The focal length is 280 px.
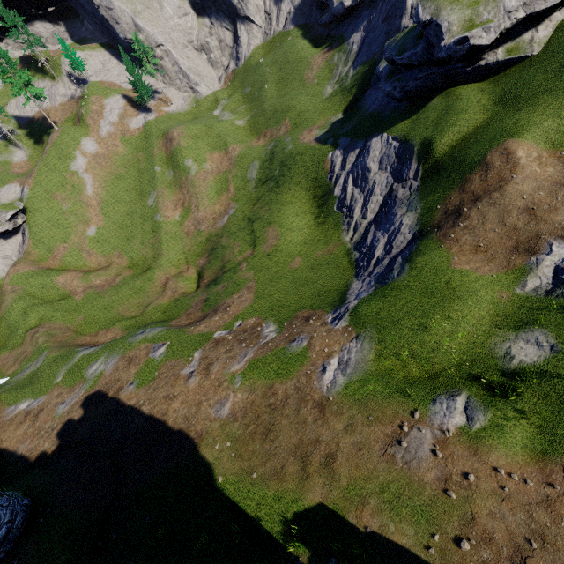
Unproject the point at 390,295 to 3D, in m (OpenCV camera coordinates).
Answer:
(7.86, 0.99, 20.38)

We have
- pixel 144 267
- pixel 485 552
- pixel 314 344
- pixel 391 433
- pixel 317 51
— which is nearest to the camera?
pixel 485 552

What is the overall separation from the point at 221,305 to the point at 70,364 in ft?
52.6

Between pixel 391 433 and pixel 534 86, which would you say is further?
pixel 534 86

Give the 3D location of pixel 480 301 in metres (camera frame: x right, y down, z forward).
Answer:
(12.07, 1.20, 17.12)

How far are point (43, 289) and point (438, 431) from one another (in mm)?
50610

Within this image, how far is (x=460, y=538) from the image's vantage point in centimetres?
1087

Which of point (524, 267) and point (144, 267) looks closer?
point (524, 267)

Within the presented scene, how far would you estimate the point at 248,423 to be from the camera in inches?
716

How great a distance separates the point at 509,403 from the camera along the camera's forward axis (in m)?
13.4

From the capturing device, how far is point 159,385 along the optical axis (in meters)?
22.8

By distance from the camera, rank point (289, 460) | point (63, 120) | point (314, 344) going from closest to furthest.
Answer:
point (289, 460)
point (314, 344)
point (63, 120)

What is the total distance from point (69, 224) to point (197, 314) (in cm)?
3340

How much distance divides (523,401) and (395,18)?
153ft

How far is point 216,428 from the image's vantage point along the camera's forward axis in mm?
18625

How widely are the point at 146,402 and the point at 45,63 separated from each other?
74320 millimetres

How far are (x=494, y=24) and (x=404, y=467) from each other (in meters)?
31.8

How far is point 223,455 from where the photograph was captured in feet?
56.5

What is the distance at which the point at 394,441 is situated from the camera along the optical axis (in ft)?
46.2

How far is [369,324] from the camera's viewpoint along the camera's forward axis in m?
19.9

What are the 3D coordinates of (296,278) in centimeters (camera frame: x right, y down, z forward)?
(157, -33, 3041)

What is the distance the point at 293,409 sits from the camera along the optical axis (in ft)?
57.8

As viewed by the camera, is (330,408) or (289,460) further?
(330,408)
